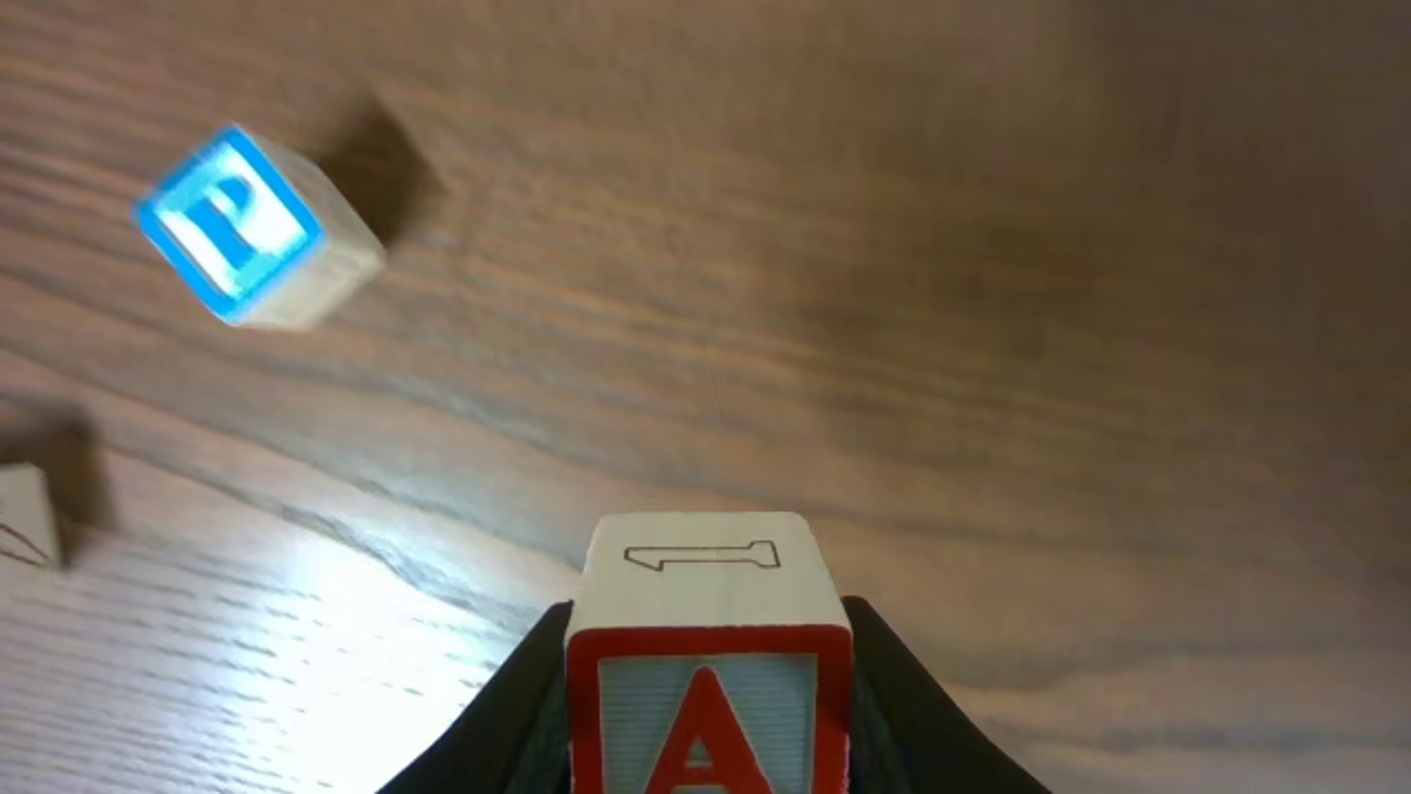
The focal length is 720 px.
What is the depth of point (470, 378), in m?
0.176
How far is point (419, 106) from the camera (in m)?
0.173
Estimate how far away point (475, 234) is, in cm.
17.4
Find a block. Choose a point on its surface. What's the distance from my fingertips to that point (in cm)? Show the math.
Where the fingertips would meet: at (697, 656), depth: about 9.5 cm
Block: at (708, 638), depth: about 7.3 cm
Forward = object depth - fingertip depth = 7.3 - 9.5 = -2.2 cm
Right of the fingertips: about 0.1 cm
Down from the fingertips: about -1.0 cm
Distance = sqrt(forward^2 + right^2 + down^2) = sqrt((-2.2)^2 + 0.1^2 + (-1.0)^2) = 2.4 cm
